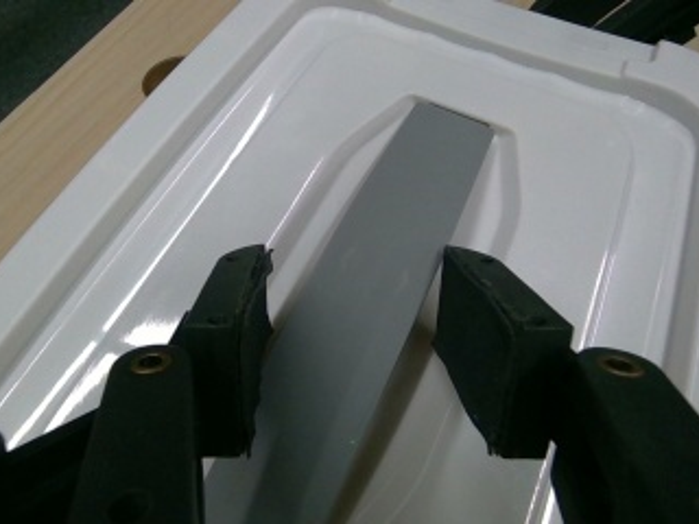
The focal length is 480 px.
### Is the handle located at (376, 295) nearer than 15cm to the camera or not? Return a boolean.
True

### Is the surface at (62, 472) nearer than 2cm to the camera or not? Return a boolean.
False

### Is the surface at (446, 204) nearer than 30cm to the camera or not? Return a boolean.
True

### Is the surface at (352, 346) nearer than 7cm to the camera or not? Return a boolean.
False

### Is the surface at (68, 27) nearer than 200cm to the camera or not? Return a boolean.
True

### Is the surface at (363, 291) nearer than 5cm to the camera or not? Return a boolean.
False

